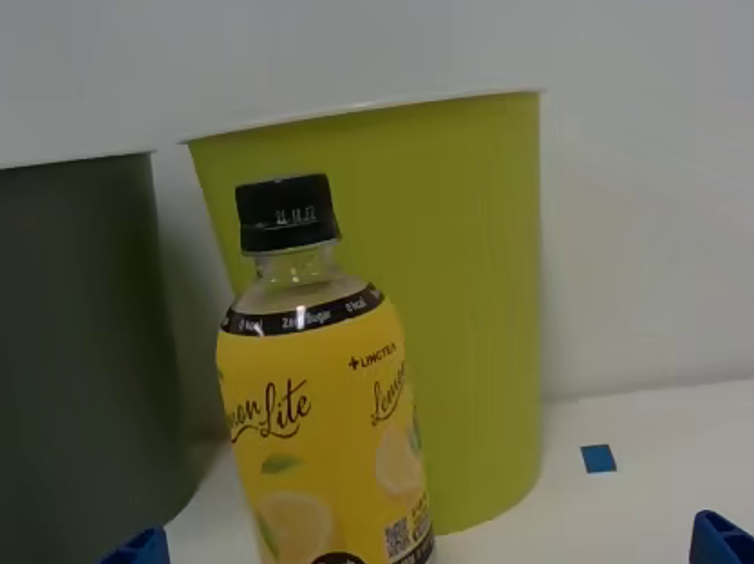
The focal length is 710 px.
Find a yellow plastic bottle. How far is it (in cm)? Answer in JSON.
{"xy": [346, 532], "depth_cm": 22.5}
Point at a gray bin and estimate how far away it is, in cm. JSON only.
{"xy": [82, 369], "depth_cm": 39.3}
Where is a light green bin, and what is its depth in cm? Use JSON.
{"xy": [461, 297], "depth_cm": 35.6}
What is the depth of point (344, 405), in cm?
21.4
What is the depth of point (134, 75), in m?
0.490
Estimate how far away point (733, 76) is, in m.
0.482
